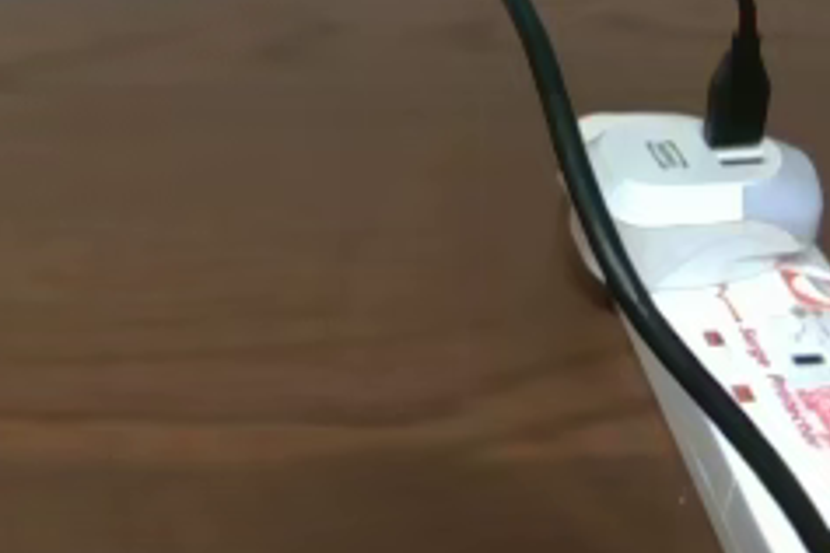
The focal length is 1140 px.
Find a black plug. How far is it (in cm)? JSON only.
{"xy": [740, 82], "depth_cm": 33.9}
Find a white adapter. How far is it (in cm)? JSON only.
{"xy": [716, 211], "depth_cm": 32.6}
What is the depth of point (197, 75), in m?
0.525
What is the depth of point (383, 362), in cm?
35.7
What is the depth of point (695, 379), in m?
0.305
